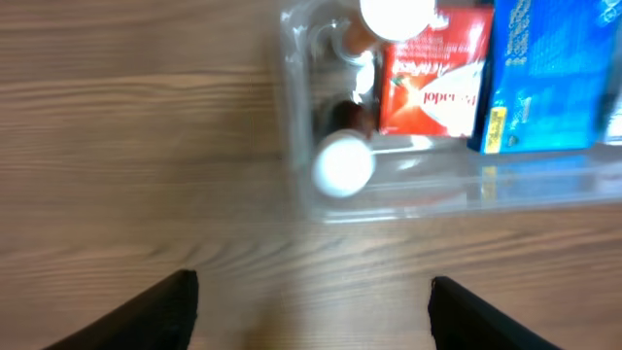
Prompt: In this picture, how far from the camera is the spot at (445, 87)?
Response: 227 mm

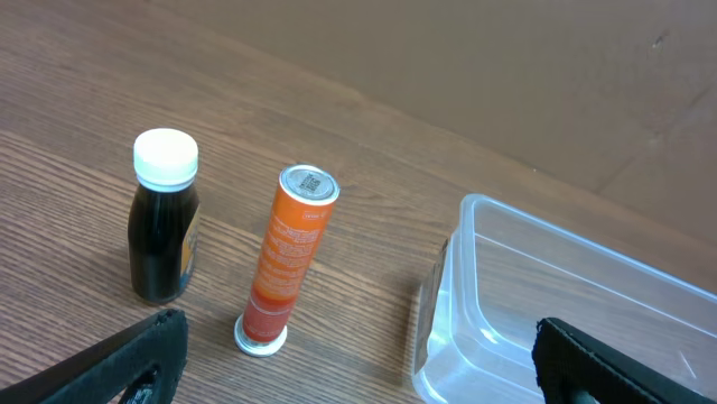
Prompt: In this picture, how far from the camera is the spot at (492, 319)?
Response: 328 mm

